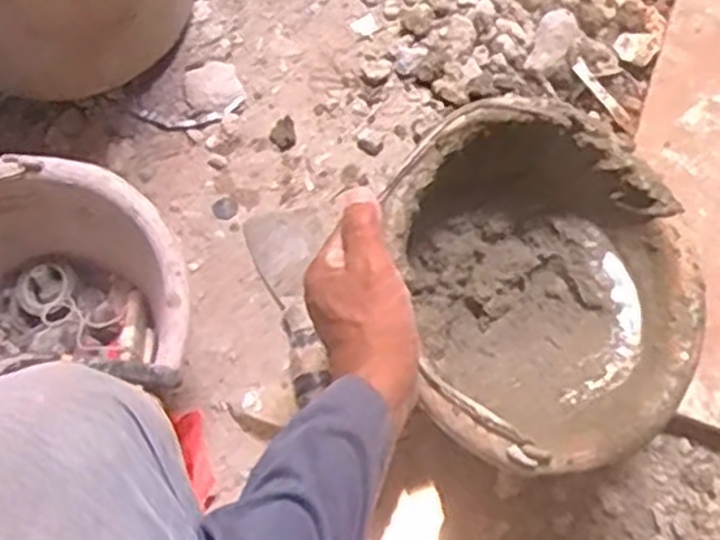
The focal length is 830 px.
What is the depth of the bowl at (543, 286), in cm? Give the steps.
Endpoints: (540, 98), (540, 479)
True size ≈ 28.7 cm
Size in the image = 479 - 98 = 381 px
Depth = focal length * true size / size in the image = 830 * 28.7 / 381 = 62.5 cm
